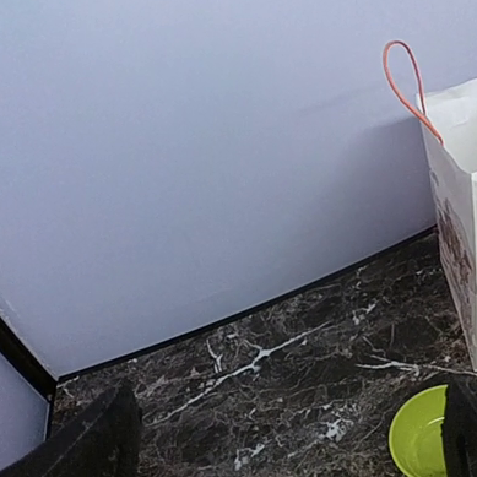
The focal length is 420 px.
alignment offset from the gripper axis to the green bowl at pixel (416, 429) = Right by 13.4 cm; down by 28.8 cm
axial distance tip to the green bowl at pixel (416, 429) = 17.2 cm
